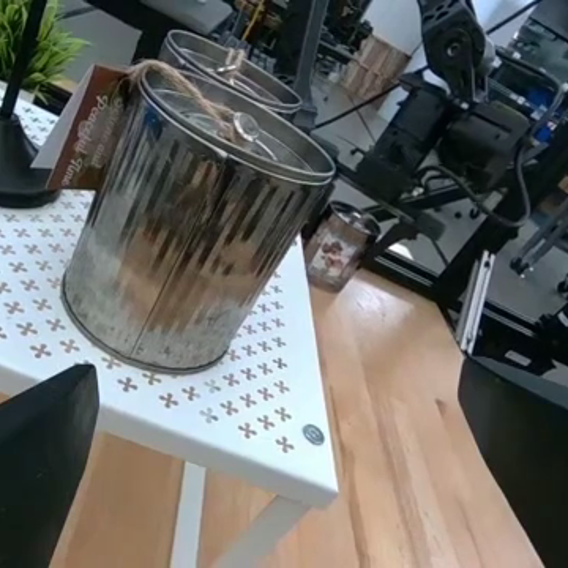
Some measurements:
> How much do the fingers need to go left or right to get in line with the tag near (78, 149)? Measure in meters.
left: 0.065
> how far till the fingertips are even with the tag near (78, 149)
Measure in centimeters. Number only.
9.6
